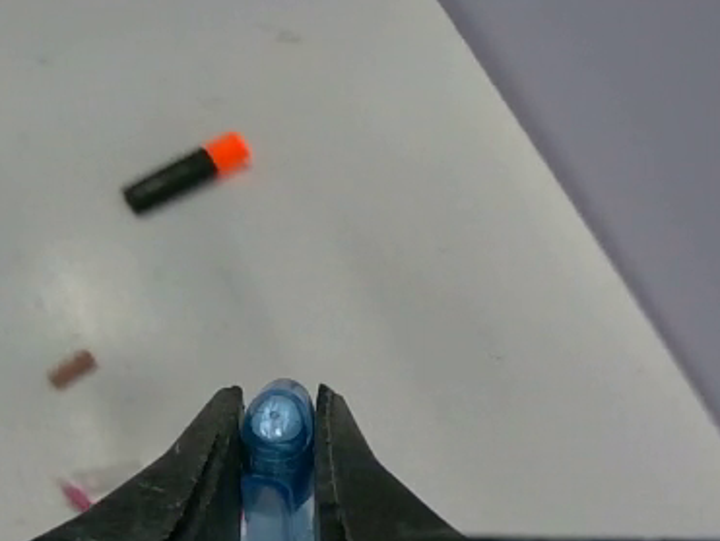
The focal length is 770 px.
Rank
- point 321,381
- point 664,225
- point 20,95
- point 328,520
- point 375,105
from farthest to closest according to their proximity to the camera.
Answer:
point 375,105 → point 664,225 → point 20,95 → point 321,381 → point 328,520

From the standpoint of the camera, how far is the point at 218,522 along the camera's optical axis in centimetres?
9.8

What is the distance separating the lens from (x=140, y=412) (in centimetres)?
50.3

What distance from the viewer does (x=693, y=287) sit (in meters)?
0.63

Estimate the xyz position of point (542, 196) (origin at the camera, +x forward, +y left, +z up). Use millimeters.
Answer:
(695, -161, 65)

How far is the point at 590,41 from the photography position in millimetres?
647

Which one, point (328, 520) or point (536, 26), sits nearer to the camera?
point (328, 520)

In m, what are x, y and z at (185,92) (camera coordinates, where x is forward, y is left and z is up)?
(0.642, 0.148, 0.150)

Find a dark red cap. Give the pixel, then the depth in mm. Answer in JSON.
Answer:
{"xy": [72, 369], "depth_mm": 501}

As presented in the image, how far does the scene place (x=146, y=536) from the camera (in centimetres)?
7.6

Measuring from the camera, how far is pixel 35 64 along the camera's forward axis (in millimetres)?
613

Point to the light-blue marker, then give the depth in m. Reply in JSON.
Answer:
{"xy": [278, 431], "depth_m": 0.125}

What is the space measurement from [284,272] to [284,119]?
0.15 meters

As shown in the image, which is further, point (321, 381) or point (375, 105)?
point (375, 105)

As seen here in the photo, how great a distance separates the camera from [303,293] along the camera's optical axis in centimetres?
58.2

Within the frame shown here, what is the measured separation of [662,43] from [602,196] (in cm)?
13.9

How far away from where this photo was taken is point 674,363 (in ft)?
2.13

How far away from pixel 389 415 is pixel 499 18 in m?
0.40
